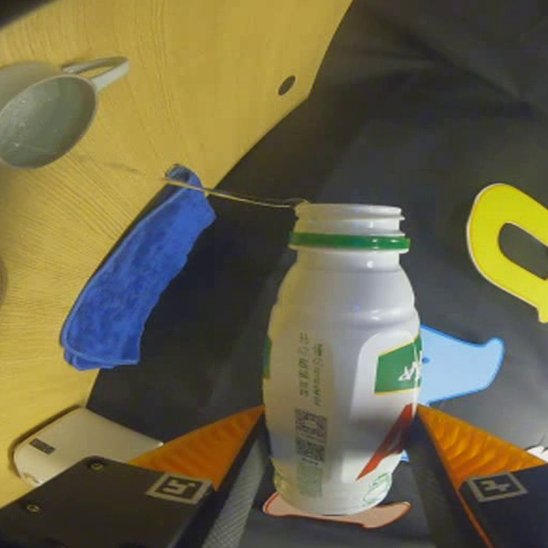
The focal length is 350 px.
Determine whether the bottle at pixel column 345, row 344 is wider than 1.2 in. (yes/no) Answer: yes
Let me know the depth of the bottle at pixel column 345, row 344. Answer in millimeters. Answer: 101 mm
